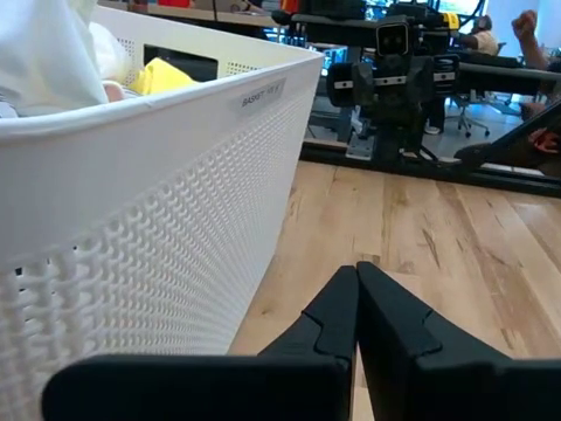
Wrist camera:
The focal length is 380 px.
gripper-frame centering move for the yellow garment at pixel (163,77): 16.1 centimeters left, then 5.5 centimeters up
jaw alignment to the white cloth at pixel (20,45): 15.2 centimeters left, then 7.0 centimeters up
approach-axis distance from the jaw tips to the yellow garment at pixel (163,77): 27.2 centimeters
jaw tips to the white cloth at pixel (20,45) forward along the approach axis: 9.4 centimeters
